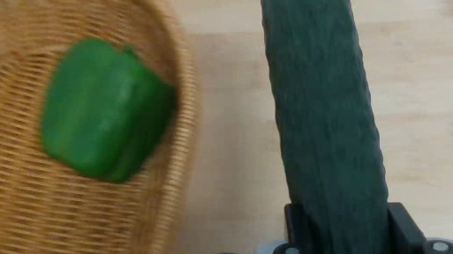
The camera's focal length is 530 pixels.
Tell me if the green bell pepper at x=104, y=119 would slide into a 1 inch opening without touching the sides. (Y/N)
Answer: N
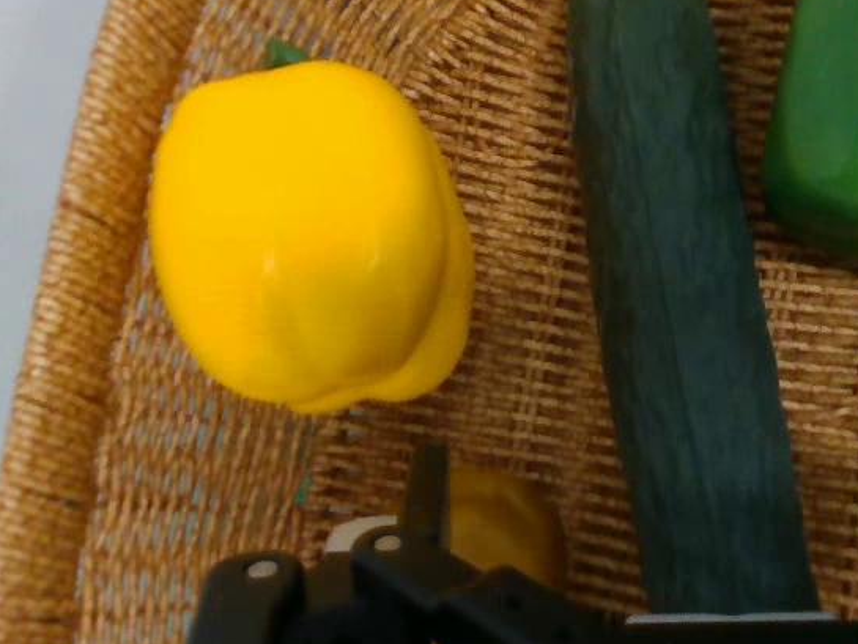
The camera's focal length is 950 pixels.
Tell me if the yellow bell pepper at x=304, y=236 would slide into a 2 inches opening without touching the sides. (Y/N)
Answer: N
